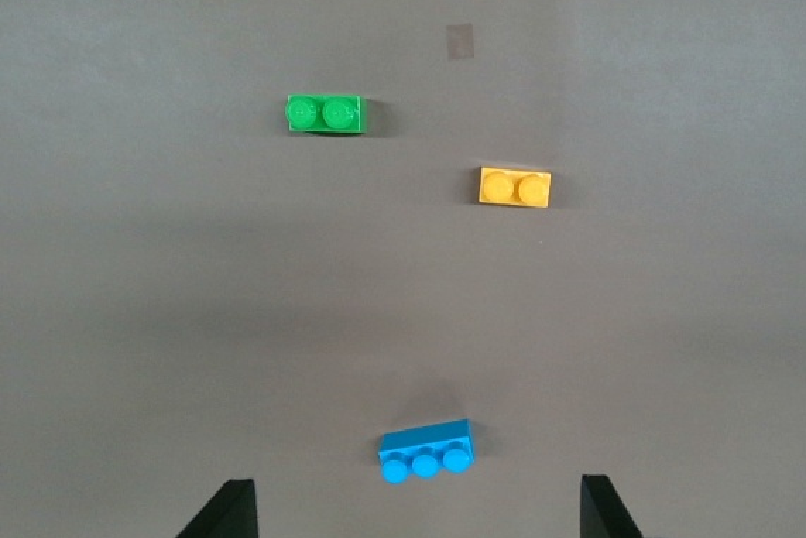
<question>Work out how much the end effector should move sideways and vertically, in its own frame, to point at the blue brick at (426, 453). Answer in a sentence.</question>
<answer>It's 1in left and 6in down in the gripper's frame.</answer>
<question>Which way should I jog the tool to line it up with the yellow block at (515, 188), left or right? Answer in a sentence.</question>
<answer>The answer is right.</answer>
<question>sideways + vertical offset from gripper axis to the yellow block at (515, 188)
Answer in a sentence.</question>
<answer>You'd move 2in right and 5in up.</answer>
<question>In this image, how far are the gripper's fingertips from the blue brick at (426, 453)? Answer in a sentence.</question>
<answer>That's about 16in.</answer>
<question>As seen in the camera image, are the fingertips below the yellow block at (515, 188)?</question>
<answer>Yes.</answer>
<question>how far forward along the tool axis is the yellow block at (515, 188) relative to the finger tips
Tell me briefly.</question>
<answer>13in more.</answer>
